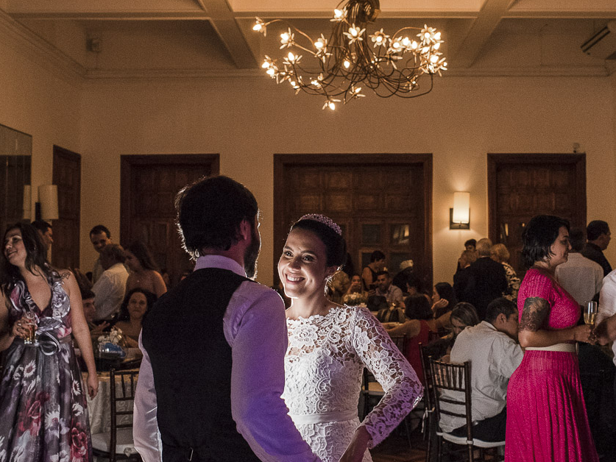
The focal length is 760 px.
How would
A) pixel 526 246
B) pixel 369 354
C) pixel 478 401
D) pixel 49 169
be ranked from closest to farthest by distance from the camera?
pixel 369 354
pixel 526 246
pixel 478 401
pixel 49 169

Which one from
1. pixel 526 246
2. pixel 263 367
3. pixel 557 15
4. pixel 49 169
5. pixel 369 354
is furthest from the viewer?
pixel 49 169

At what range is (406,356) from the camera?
6392mm

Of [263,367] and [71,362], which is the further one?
[71,362]

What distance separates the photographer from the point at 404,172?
10.9 metres

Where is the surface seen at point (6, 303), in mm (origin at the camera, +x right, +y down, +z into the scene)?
(-1614, 388, 4185)

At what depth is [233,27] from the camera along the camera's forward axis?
8.58 m

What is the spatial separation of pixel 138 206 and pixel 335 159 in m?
2.93

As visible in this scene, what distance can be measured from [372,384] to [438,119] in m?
5.43

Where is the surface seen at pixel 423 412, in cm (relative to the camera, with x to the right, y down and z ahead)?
(99, 155, 646)

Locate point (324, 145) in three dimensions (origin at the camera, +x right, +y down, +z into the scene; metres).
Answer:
(0.23, -1.23, 10.79)

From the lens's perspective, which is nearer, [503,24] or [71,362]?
[71,362]

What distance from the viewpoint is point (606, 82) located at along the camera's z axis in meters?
10.5

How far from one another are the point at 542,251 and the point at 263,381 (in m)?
2.32

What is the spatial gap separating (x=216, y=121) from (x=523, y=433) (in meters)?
8.11

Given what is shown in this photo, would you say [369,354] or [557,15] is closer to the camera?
[369,354]

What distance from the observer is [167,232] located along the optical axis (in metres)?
11.0

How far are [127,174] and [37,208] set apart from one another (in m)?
1.94

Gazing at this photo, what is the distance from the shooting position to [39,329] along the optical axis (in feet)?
13.6

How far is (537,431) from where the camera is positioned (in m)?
3.45

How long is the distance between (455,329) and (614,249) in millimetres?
5629

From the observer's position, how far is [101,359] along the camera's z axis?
17.1ft

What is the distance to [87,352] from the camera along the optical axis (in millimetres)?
4327
